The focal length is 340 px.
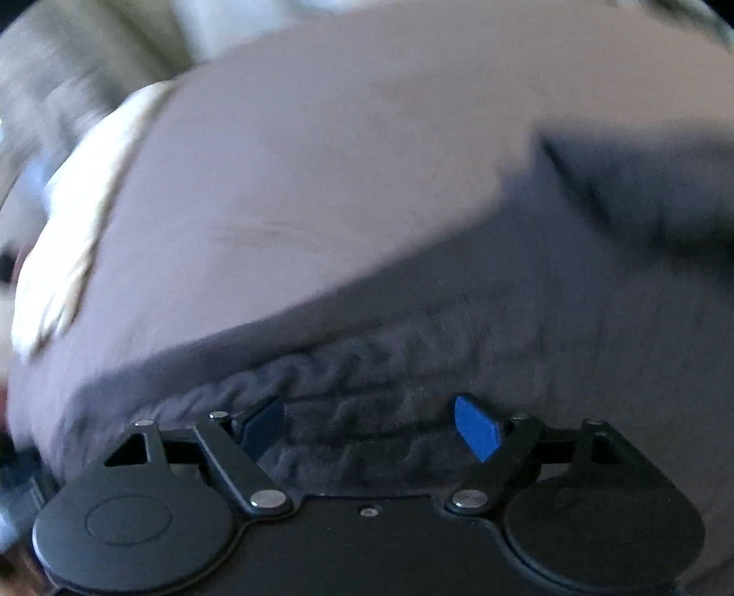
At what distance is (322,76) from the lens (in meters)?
0.283

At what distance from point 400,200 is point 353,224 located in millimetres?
33

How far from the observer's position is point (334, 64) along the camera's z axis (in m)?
0.287

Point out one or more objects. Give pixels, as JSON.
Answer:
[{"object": "pale strip", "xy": [77, 215]}]

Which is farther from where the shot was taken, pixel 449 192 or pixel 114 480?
pixel 449 192

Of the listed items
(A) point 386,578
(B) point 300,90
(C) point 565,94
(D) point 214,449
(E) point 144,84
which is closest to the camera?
(A) point 386,578

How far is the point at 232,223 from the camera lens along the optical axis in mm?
242

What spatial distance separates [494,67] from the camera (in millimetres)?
217

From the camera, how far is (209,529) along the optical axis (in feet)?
0.144

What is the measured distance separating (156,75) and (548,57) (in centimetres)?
112.2

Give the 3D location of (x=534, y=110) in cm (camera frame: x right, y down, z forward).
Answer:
(12.0, -14.8, 19.0)

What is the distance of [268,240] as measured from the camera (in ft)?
0.733

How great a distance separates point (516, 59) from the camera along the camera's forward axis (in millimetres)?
213

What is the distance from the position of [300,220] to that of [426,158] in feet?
0.307

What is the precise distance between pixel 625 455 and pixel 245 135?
1.175 feet

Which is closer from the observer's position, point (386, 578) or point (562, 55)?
point (386, 578)

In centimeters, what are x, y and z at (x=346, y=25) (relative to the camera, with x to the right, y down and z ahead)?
(-2.7, -38.7, 32.9)

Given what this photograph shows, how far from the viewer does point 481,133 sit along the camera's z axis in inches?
7.78
